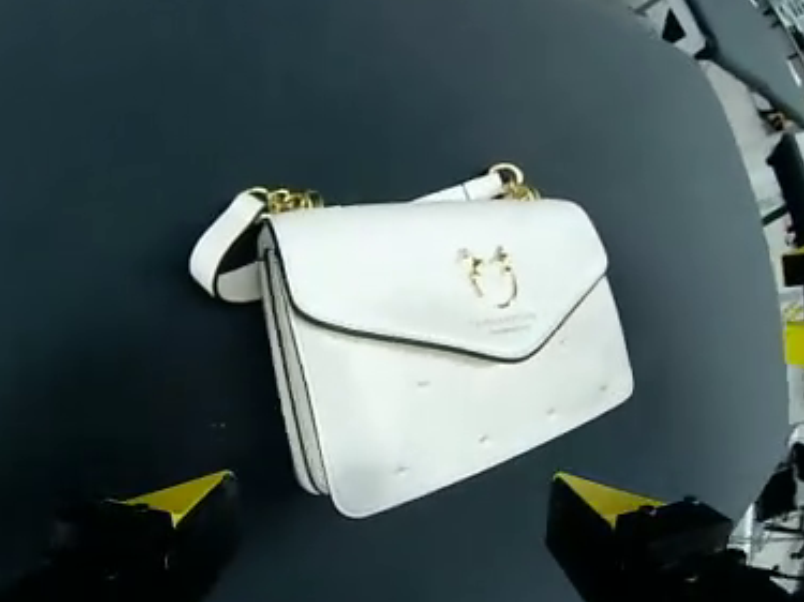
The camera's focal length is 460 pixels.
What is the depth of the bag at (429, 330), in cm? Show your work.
Real size ≈ 13.5 cm
Opposite edges: (373, 205), (490, 465)
Apparent size = √((490 − 373)² + (465 − 205)²) = 285 px
Distance = focal length × real size / apparent size = 460 × 13.5 / 285 = 21.8 cm
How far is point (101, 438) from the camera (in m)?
0.188
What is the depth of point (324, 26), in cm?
26.9
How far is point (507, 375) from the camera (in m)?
0.218
